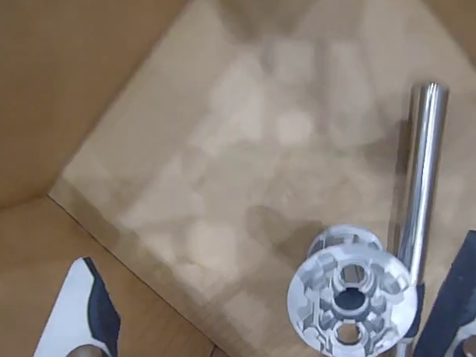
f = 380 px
(1) 5 inches of clearance, enough for the round fitting near (x=351, y=296)? (yes/no)
Solution: yes
(2) Estimate how far the shiny metal rod near (x=428, y=111) lies from the round fitting near (x=351, y=296) in the physical scene. No need to be exact.
Solution: 4 inches
(3) At what distance from the camera does the shiny metal rod near (x=428, y=111) appear? No need to be exact.
Solution: 8 inches
